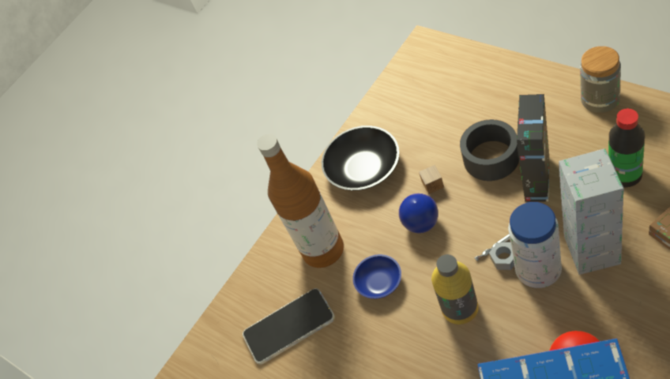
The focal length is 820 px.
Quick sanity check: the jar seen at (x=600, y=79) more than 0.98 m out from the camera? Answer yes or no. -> Yes.
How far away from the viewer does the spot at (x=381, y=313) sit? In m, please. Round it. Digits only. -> 1.3
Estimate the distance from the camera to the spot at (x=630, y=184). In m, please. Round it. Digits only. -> 1.3
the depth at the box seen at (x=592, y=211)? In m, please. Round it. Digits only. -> 1.1
